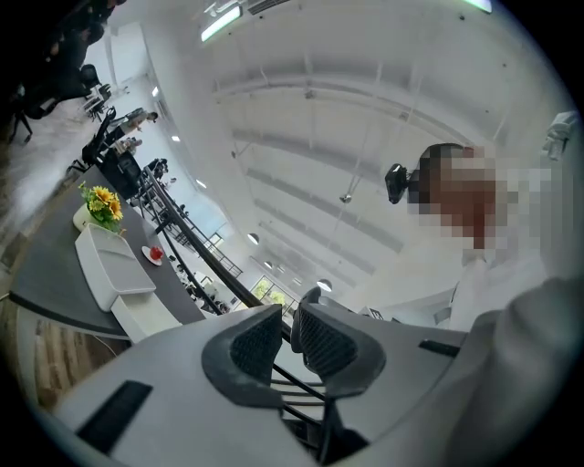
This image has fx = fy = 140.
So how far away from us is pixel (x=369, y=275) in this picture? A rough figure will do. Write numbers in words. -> four hundred forty-nine centimetres
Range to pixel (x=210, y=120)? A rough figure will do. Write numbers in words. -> two hundred ninety-three centimetres
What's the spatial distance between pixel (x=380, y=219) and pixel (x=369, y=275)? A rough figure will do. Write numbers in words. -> two hundred sixty centimetres
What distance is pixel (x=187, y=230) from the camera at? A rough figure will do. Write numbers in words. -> one hundred eleven centimetres
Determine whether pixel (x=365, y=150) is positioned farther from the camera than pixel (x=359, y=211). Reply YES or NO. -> NO
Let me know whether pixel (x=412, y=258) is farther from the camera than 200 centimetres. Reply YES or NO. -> YES
